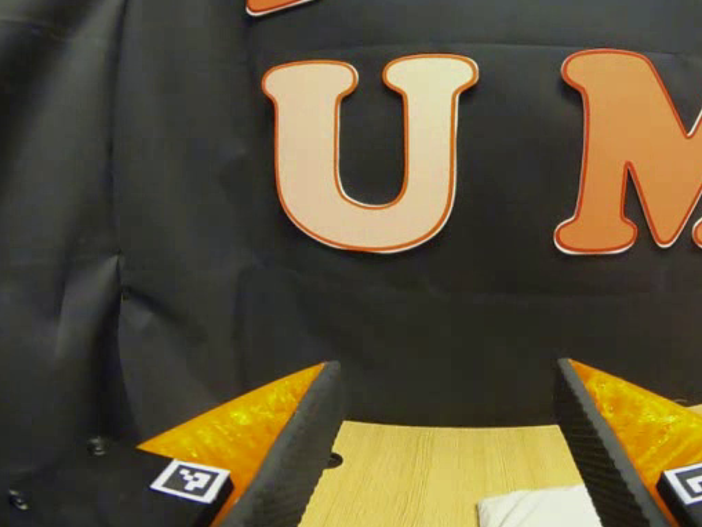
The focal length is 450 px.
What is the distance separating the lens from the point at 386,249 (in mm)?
533

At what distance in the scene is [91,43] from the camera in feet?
1.770

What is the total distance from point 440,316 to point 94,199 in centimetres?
56.8

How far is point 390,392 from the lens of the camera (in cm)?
61.5

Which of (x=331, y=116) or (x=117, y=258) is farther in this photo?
(x=117, y=258)

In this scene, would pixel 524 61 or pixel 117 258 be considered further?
pixel 117 258

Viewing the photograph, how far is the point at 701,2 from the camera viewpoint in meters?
0.289

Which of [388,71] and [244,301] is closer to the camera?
[388,71]

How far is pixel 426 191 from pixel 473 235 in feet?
0.263

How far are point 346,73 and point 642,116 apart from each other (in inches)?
13.65

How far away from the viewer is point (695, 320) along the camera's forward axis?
0.420 metres

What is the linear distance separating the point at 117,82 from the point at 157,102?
0.335ft

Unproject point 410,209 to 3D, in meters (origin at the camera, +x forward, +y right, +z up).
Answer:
(0.505, 0.069, 0.072)

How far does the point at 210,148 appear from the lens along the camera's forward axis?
1.902ft

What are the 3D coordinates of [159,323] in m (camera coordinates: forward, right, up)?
(0.689, -0.323, -0.125)

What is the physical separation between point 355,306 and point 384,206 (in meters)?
0.167

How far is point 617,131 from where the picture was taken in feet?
1.273

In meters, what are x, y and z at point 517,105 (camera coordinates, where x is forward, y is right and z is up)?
(0.422, 0.178, 0.192)

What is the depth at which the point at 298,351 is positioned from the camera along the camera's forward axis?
644mm

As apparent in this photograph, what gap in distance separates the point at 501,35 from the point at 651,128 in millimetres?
208

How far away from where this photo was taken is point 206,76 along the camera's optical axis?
0.541m
